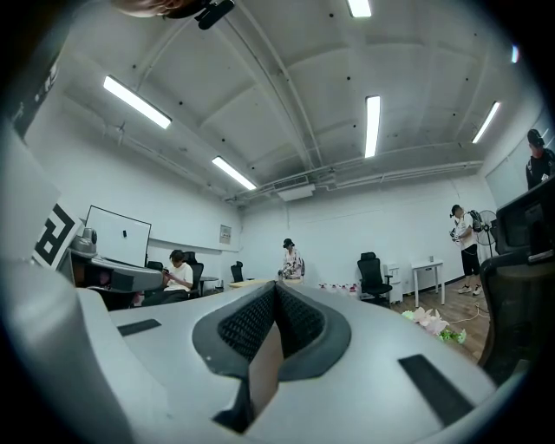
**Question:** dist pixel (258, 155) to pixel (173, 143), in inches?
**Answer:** 76.8 inches

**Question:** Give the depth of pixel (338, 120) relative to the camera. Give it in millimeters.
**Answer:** 2158 millimeters

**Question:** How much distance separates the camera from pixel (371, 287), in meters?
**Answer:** 2.107 meters

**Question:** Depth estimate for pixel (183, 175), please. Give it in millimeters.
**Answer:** 2833 millimeters

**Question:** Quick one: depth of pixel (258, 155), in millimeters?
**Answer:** 2948 millimeters

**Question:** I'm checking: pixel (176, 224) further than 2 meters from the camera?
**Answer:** yep

